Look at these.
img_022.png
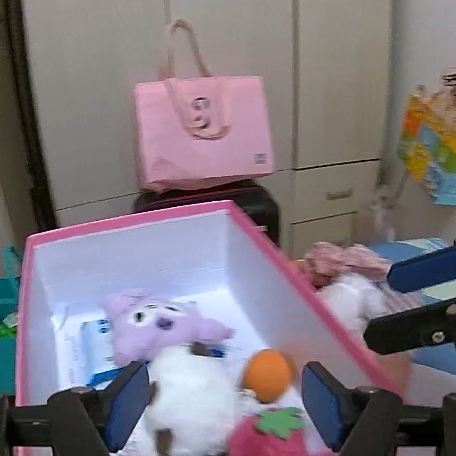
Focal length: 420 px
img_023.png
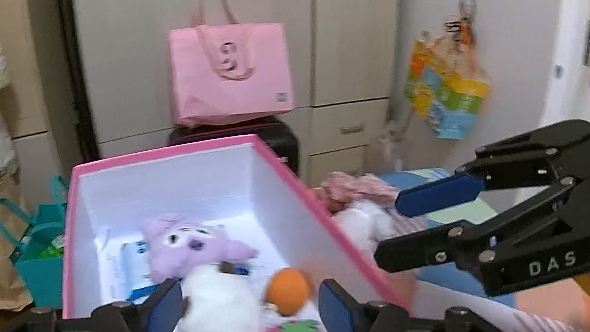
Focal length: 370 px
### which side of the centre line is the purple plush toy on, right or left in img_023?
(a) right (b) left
b

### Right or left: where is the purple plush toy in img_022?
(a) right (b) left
b

